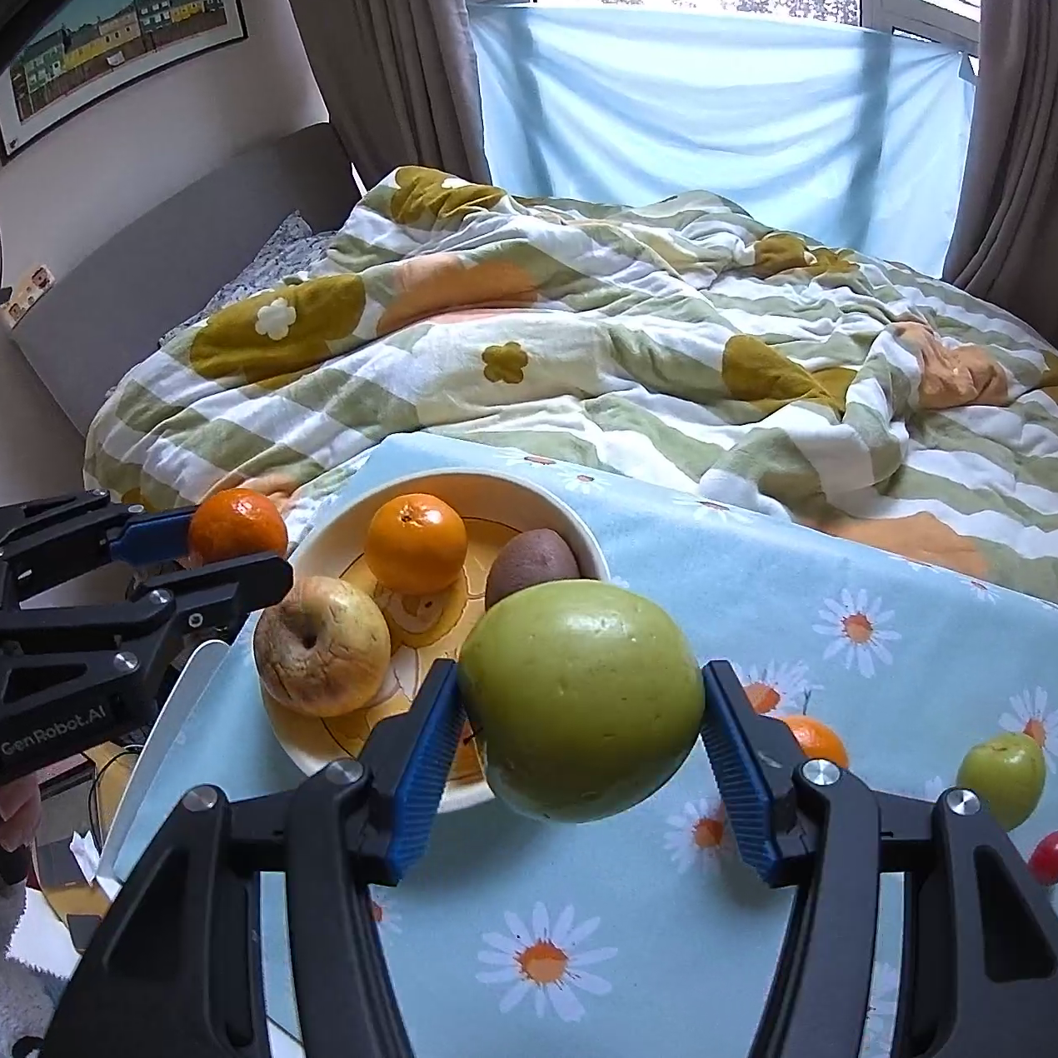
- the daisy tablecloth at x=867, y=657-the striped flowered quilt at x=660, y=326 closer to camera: the daisy tablecloth
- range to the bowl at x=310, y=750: 8.6 inches
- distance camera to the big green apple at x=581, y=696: 3.6 inches
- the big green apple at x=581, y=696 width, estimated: 1.9 inches
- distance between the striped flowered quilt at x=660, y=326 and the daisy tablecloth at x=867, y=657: 22.6 inches
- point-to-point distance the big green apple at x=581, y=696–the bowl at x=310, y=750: 7.9 inches
